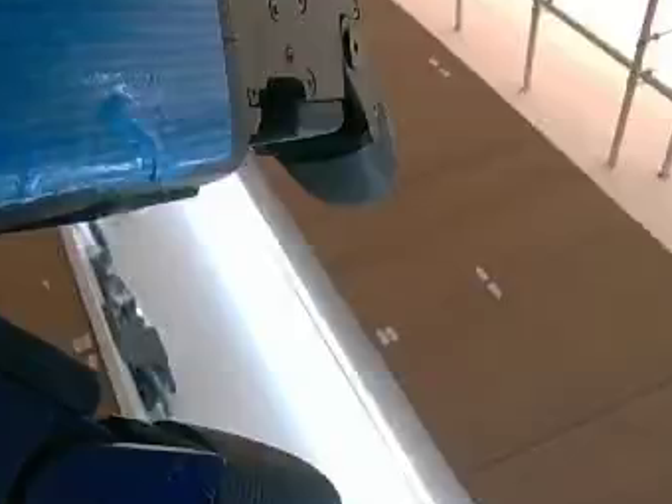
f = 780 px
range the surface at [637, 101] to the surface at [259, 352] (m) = 1.82
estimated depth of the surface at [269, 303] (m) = 2.69
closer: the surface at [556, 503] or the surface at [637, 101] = surface at [556, 503]
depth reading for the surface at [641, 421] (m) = 2.03
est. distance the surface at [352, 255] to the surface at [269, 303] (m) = 0.38
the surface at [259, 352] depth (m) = 2.55
